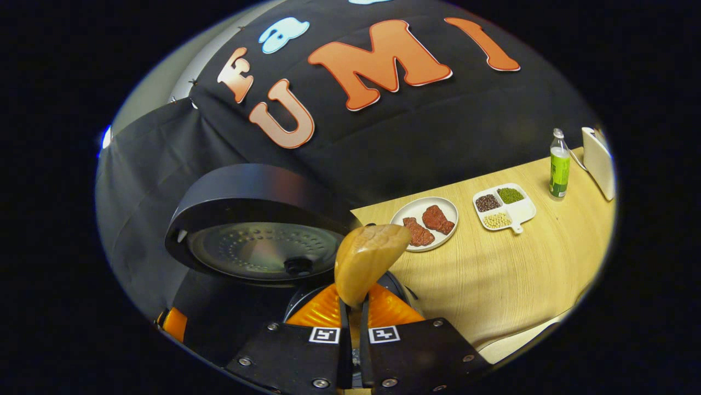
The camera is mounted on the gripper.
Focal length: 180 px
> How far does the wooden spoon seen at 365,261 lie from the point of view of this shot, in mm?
86
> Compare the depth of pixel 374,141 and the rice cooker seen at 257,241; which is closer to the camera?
rice cooker seen at 257,241
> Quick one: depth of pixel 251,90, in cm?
49.8
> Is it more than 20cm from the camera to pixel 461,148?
yes
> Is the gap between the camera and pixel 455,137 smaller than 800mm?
yes
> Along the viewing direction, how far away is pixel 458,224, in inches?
16.5
